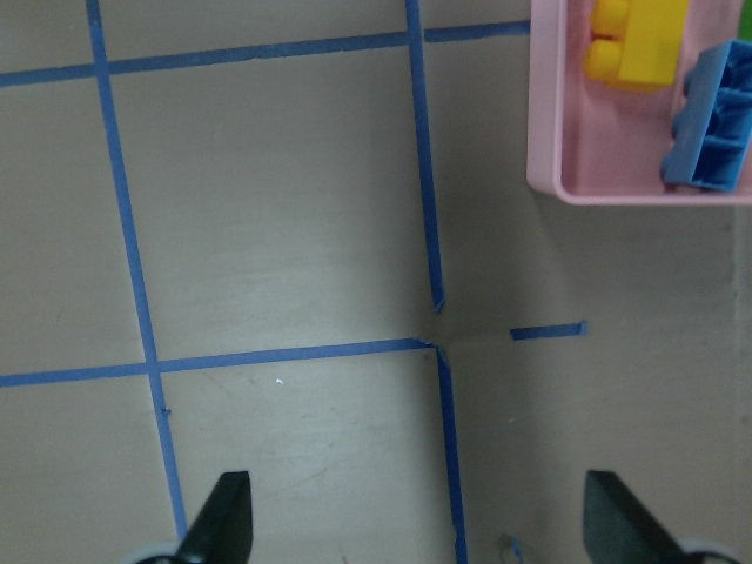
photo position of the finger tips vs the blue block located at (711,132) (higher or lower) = lower
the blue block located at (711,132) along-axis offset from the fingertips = 24.6 cm
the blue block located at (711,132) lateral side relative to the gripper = right
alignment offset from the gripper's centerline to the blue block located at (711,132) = right: 22.3 cm and up: 13.9 cm
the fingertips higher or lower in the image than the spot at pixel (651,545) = higher
